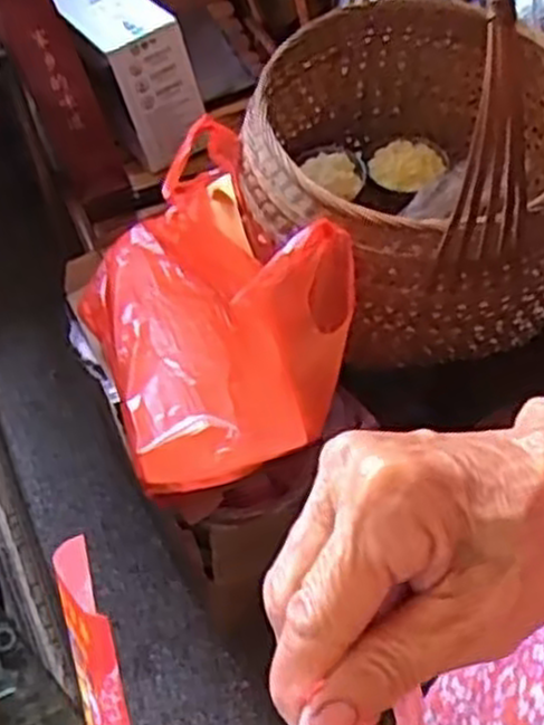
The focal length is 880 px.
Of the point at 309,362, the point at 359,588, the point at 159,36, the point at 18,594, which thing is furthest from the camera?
the point at 159,36

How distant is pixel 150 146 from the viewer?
1.40m

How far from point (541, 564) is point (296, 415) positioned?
71.1cm

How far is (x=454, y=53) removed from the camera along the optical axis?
1209 millimetres

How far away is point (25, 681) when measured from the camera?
1056mm

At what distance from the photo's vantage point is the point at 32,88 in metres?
1.22

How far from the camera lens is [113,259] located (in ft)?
3.75

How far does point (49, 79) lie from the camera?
1209mm

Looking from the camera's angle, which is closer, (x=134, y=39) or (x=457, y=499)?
(x=457, y=499)

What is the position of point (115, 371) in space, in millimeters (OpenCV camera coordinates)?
(-193, 12, 1089)

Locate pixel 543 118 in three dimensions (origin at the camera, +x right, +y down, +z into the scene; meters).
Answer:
(0.361, -0.323, 1.190)

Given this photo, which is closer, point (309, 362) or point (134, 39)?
point (309, 362)

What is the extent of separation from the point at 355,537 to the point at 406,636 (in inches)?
1.29

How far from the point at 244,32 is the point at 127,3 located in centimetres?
36.3

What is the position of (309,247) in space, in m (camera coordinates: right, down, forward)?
(0.037, -0.112, 0.871)

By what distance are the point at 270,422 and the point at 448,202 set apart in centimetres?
43.7

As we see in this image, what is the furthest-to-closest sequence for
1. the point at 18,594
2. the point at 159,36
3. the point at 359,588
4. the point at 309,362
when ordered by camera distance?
the point at 159,36
the point at 18,594
the point at 309,362
the point at 359,588

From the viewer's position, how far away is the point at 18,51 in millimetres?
1176

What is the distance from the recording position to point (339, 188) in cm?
122.2

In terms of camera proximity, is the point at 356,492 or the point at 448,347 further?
the point at 448,347

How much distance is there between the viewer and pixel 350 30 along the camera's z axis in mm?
1162

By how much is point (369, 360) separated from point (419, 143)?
41.8 centimetres

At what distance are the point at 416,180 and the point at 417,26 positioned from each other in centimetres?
20.0
